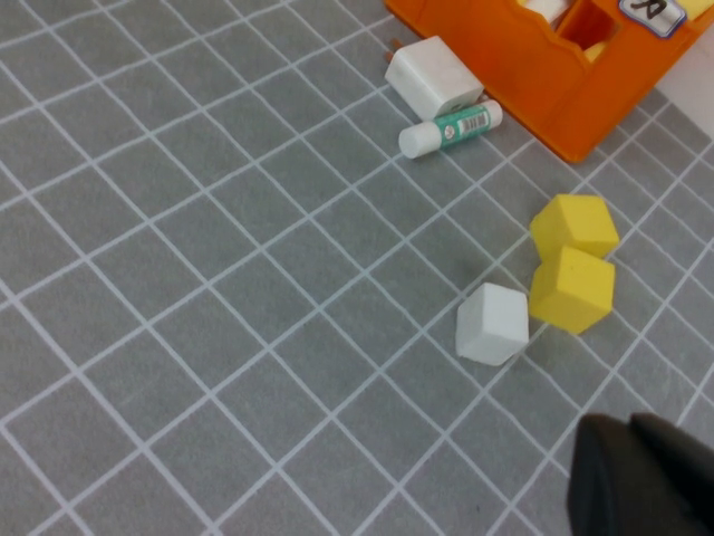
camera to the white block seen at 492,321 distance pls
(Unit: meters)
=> 0.357
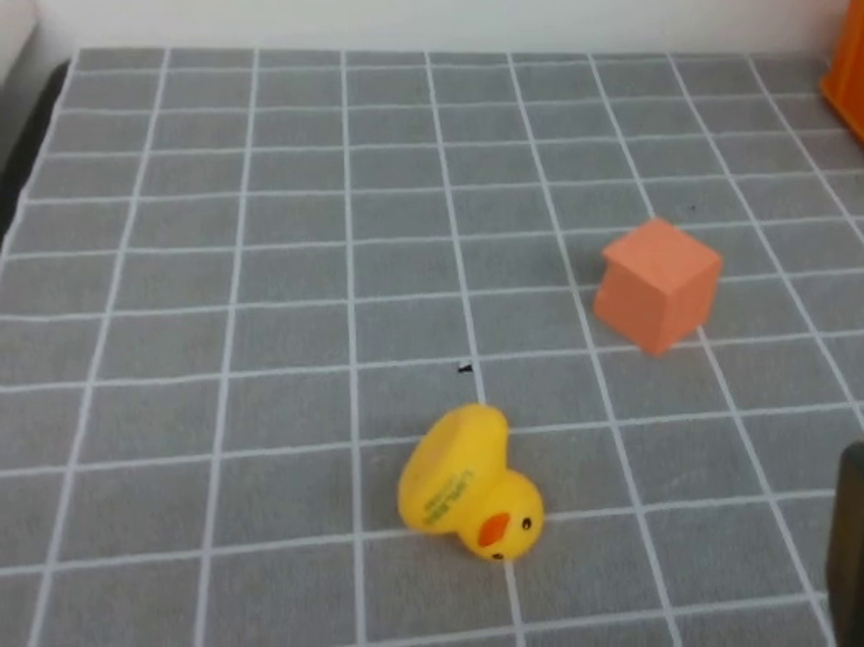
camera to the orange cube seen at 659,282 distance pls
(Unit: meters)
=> 0.403
